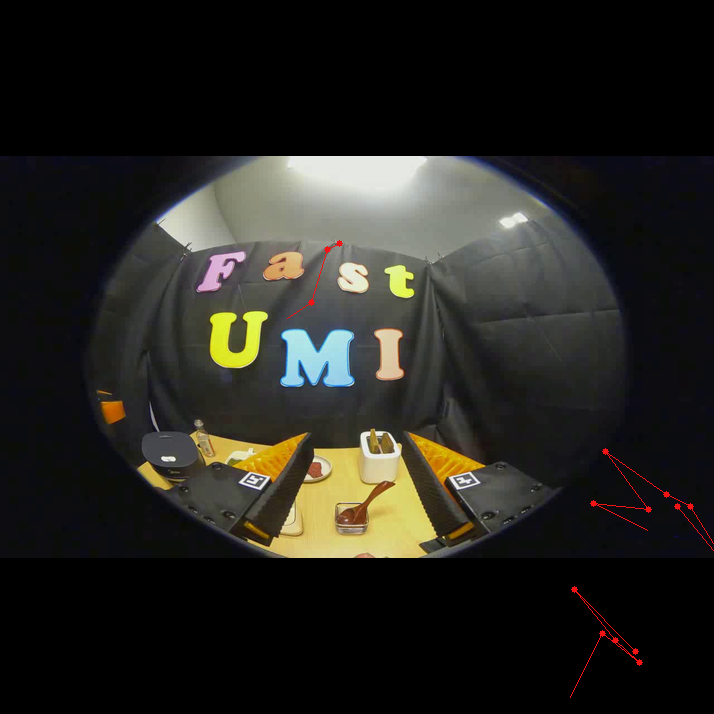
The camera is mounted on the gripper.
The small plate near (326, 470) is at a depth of 56.5 centimeters.
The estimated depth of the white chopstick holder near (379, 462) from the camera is 48.6 centimeters.
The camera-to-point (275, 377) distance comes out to 80.8 centimeters.
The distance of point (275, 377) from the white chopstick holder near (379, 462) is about 63.7 centimeters.
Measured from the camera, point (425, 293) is 115.2 centimeters away.
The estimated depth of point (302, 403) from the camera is 83.0 centimeters.
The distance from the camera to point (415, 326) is 107.7 centimeters.
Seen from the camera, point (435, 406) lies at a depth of 97.7 centimeters.
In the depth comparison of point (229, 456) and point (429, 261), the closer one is point (229, 456).
